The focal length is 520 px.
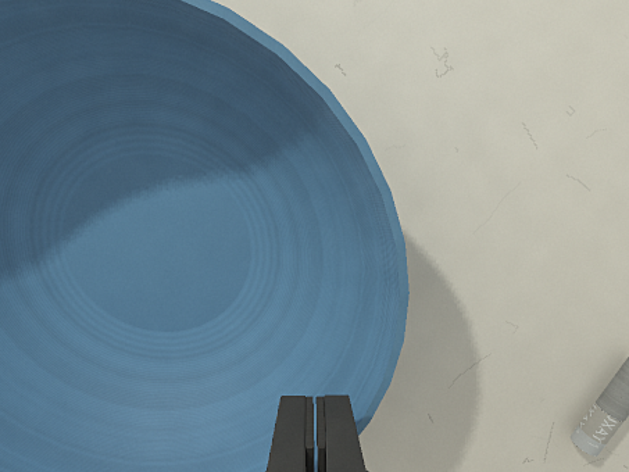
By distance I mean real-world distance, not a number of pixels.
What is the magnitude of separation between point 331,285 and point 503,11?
0.122m

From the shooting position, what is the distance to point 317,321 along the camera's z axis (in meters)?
0.213

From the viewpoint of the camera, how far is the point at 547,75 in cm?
20.7

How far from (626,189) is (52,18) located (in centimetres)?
22.5

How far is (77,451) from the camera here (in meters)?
0.213

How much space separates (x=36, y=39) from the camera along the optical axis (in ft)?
0.554

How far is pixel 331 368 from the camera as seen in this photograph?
0.670ft

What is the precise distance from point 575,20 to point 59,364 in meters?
0.254

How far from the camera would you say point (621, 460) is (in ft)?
0.860

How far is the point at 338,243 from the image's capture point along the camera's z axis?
0.652 ft

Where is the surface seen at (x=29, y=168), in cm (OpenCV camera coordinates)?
(-11.3, -2.6, 20.7)

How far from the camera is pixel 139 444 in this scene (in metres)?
0.220

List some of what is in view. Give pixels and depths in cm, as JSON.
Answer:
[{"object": "battery", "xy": [614, 406], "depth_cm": 23.8}, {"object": "bowl", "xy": [113, 243], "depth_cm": 22.2}]

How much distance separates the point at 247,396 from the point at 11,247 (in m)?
0.118

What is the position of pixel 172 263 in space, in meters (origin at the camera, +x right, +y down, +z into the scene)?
(-0.062, 0.012, 0.225)
